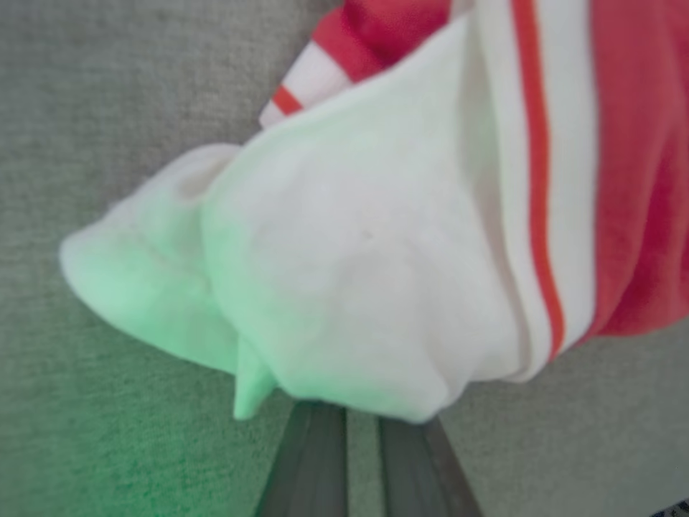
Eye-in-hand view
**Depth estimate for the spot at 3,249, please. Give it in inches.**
3.0

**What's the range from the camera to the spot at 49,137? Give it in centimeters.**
7.3

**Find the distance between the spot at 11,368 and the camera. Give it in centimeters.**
7.9

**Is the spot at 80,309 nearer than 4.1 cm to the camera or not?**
no

